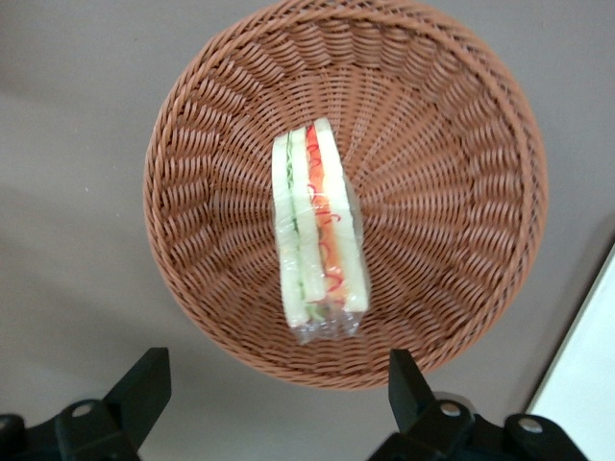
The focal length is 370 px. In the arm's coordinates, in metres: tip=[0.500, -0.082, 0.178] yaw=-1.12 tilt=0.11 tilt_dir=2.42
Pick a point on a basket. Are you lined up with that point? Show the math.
Basket: pixel (432, 119)
Going straight down, the gripper lands at: (297, 307)
Offset right in the picture ≈ 0.094 m
Offset up in the picture ≈ 0.112 m
Picture right, in the arm's axes = (cos(yaw), sin(yaw)) = (cos(-1.12), sin(-1.12)) = (0.436, -0.900)
Picture up, in the arm's axes = (-sin(yaw), cos(yaw)) = (0.900, 0.436)
Move = offset right × picture right + offset up × picture up = 0.094 × (0.436, -0.900) + 0.112 × (0.900, 0.436) = (0.142, -0.036) m
Goal = tip + move = (0.500, -0.082) + (0.142, -0.036) = (0.642, -0.118) m
Length of the move = √(0.142² + (-0.036)²) = 0.146 m
Lined up (within 0.02 m)? 0.146 ≥ 0.02, so no
